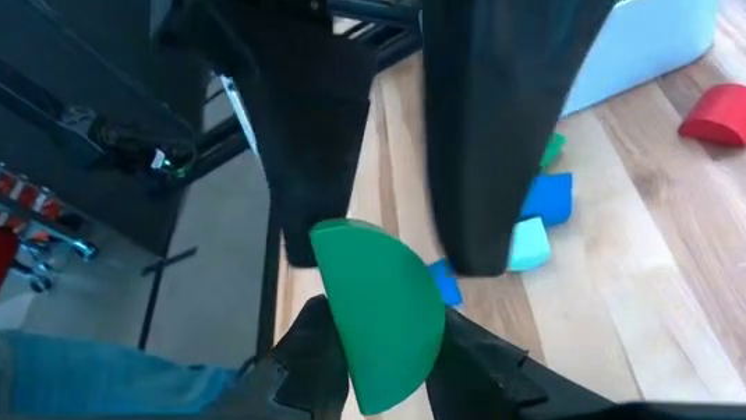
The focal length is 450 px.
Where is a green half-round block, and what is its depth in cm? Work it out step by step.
Position in the image: (386, 306)
Opposite edges: (363, 222), (412, 392)
Apparent span = √((412 - 363)² + (392 - 222)²) = 177 px
Real span ≈ 3.5 cm
Depth = focal length × real span / apparent span = 450 × 3.5 / 177 = 8.9 cm
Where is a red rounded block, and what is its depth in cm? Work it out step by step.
Position in the image: (731, 113)
Opposite edges: (720, 144), (734, 84)
Apparent span = √((734 - 720)² + (144 - 84)²) = 62 px
Real span ≈ 3.8 cm
Depth = focal length × real span / apparent span = 450 × 3.8 / 62 = 27.6 cm
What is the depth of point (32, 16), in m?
1.906
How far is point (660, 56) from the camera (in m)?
0.322
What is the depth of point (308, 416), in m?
0.061
